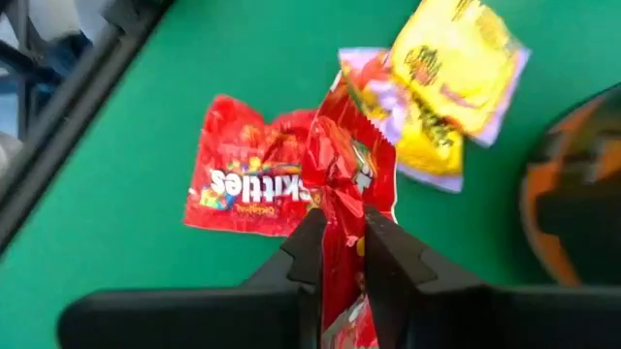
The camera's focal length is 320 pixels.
Q1. Estimate the sideways and vertical offset of the red candy packet @ (346, 174) from the gripper's line of sight. In centimeters, please.
A1. 0.1cm to the right, 2.1cm up

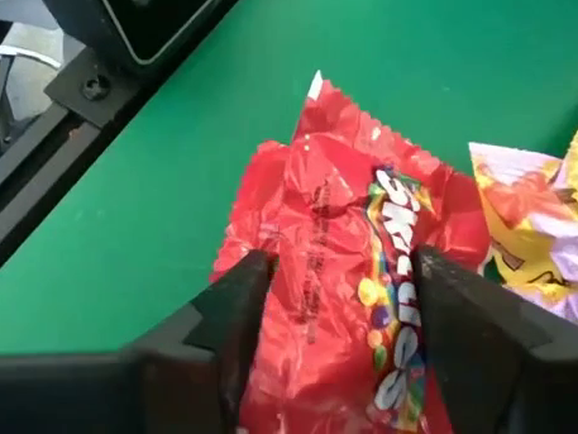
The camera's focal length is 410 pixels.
Q2. Estimate the sideways and vertical offset of the red packet @ (332, 257) from the gripper's line of sight. In centimeters, please.
A2. 0.3cm to the left, 1.3cm up

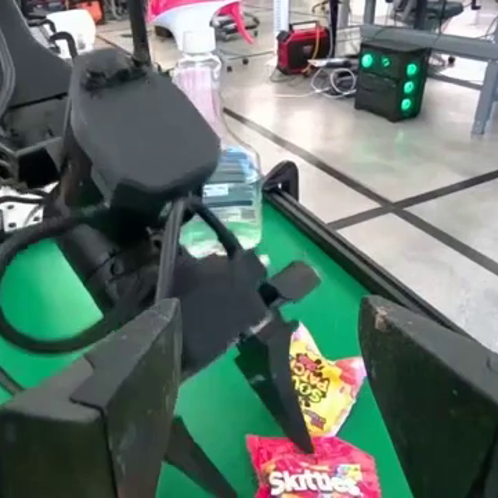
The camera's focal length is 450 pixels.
Q3. Estimate the sideways and vertical offset of the yellow packet @ (328, 381) from the gripper's line of sight. In centimeters, please.
A3. 6.5cm to the right, 15.5cm down

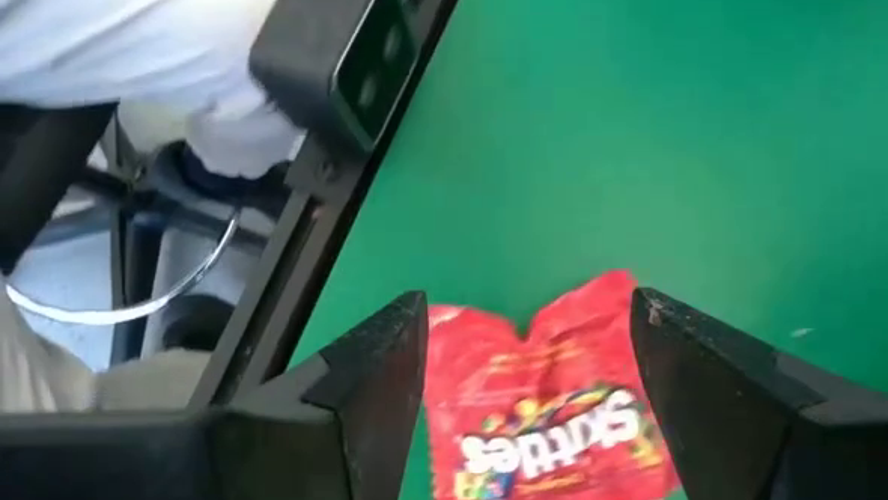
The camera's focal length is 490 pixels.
Q4. Estimate the sideways and vertical offset of the red candy packet @ (550, 411) from the gripper's line of sight. In centimeters, please.
A4. 1.1cm to the right, 4.9cm down

